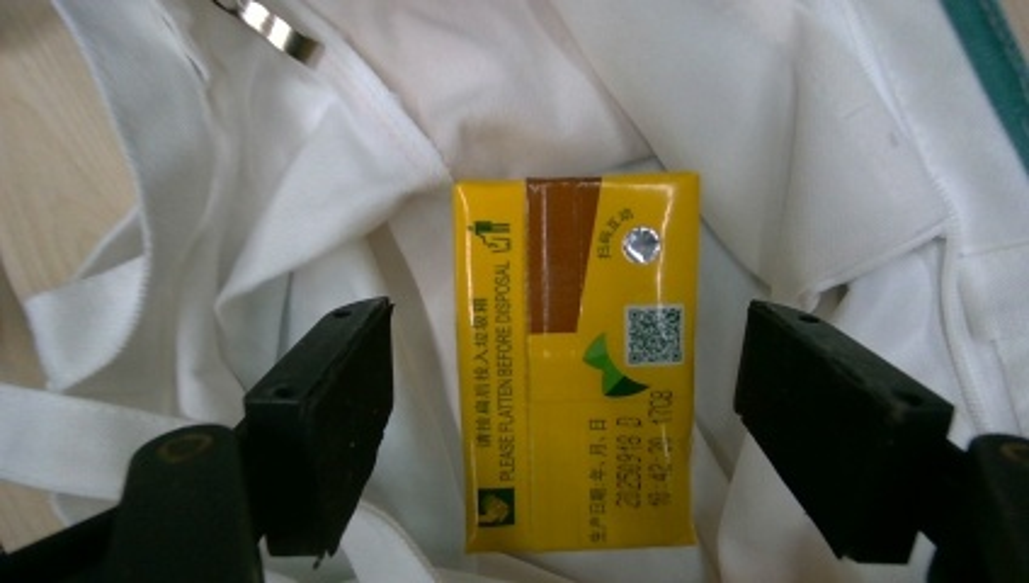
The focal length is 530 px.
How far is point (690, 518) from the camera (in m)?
0.090
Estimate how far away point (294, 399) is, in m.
0.065
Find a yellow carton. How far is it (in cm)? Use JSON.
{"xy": [576, 246], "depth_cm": 8.5}
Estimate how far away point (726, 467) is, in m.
0.202
